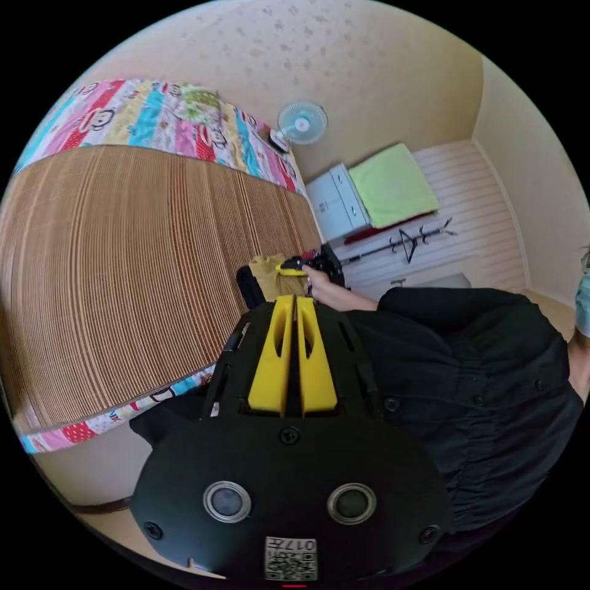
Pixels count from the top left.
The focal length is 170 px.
* **further back: the khaki long sleeve at (270, 276) or the green cloth at (394, 184):** the green cloth
* **further back: the spot at (326, 201) or the spot at (284, 210):** the spot at (326, 201)
* **further back: the dark coat rack at (405, 239) or the spot at (164, 286):** the dark coat rack at (405, 239)
